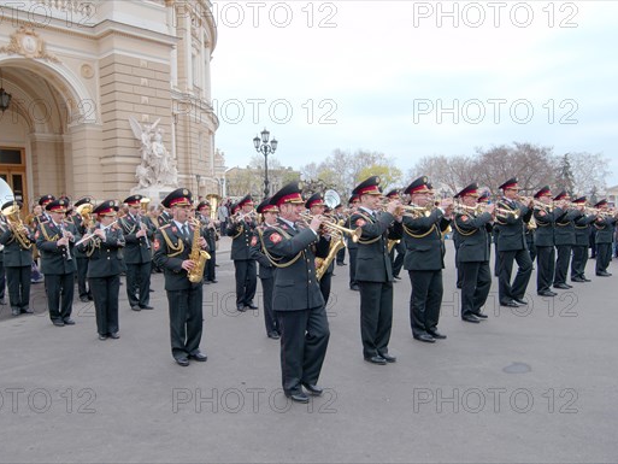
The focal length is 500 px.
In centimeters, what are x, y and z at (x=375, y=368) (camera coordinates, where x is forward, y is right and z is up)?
(568, 75, -154)

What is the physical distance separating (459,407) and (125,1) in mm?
21594

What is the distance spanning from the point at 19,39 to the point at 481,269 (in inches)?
744

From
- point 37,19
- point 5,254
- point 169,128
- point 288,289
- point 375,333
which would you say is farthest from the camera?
point 169,128

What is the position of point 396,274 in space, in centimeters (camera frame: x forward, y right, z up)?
(1269, 221, -106)

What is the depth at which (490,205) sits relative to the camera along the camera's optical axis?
7933 millimetres

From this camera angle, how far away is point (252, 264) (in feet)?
30.1

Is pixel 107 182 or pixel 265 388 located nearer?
pixel 265 388

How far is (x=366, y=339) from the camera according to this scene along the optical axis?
5.90 meters

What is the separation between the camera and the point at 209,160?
124 feet

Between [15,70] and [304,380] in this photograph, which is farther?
[15,70]

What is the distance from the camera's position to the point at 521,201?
9253 mm

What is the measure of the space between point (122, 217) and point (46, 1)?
14.6 meters

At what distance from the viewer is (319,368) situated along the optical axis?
16.2ft

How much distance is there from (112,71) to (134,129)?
2.45 metres

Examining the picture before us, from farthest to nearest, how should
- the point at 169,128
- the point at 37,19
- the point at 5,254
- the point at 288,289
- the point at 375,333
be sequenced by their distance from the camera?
the point at 169,128
the point at 37,19
the point at 5,254
the point at 375,333
the point at 288,289

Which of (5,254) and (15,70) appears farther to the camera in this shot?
(15,70)

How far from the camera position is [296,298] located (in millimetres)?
4768

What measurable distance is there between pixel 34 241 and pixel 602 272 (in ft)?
43.0

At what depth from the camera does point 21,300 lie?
886 centimetres

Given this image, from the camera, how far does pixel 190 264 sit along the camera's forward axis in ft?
19.2

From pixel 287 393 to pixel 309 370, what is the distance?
0.30 metres

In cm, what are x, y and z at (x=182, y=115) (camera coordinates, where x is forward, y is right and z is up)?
(3112, -793, 732)
